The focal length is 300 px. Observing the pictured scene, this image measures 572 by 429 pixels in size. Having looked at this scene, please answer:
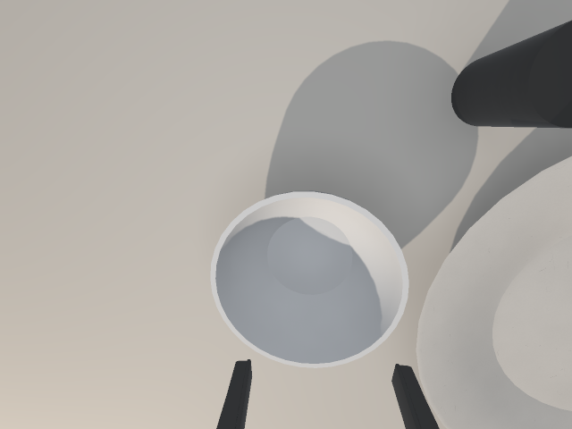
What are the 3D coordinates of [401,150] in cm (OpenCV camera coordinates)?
(6.7, -3.7, 17.3)

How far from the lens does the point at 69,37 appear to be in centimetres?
17.7

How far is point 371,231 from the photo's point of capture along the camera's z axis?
0.166 metres

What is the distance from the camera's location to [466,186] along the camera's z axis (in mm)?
174

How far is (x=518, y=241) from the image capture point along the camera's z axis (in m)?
0.169

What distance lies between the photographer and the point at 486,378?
0.201 metres

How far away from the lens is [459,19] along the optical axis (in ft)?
0.496

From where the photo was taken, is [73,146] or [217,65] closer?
[217,65]

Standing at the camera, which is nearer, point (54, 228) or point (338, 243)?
point (338, 243)

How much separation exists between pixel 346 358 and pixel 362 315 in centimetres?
2.7

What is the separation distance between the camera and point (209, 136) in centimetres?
18.4

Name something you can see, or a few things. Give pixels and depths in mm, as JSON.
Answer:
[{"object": "bowl", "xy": [309, 279], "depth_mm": 200}, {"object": "cylinder", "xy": [519, 84], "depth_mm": 105}]

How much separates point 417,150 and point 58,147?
0.230 meters

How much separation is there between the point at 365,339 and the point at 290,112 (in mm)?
138

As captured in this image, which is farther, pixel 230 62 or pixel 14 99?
pixel 14 99

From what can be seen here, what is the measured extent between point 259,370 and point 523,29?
0.269 metres

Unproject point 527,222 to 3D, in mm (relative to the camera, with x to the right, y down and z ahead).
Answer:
(132, 4, 163)

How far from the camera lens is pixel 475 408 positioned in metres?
0.202
